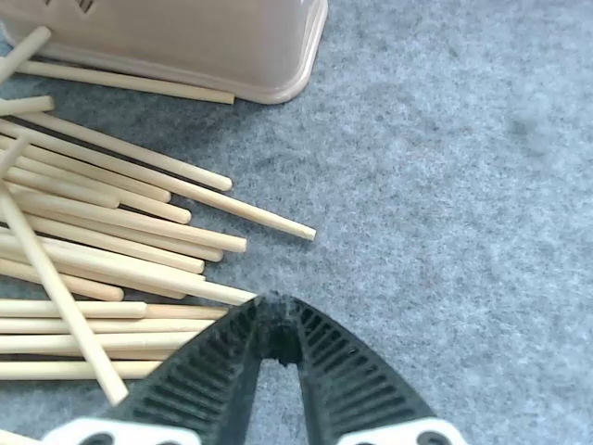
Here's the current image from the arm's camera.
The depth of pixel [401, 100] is 18.8 centimeters.
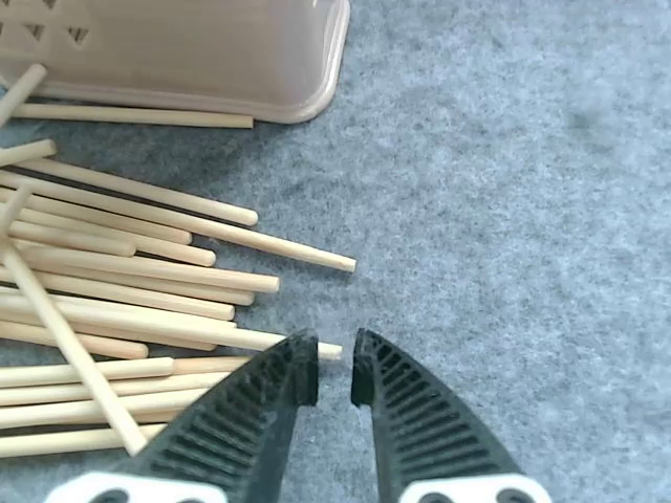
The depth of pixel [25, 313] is 15.5 centimeters.
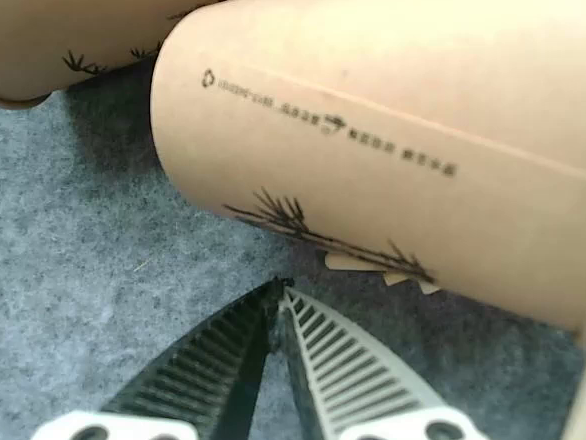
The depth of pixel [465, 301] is 12.9 centimeters.
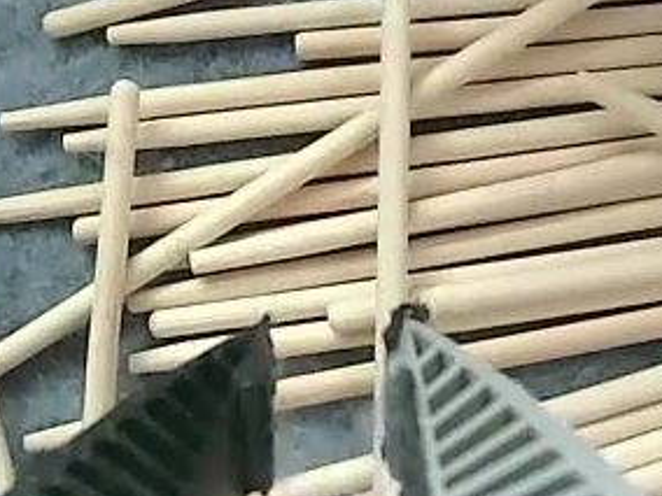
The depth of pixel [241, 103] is 20.6 centimeters.
